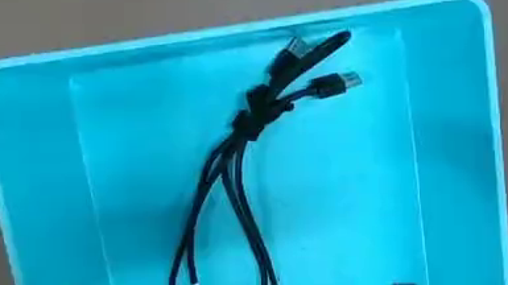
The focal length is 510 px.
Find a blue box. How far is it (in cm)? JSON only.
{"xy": [375, 181], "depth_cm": 34.8}
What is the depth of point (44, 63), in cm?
23.7
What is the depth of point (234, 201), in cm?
33.9
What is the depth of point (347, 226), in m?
0.351
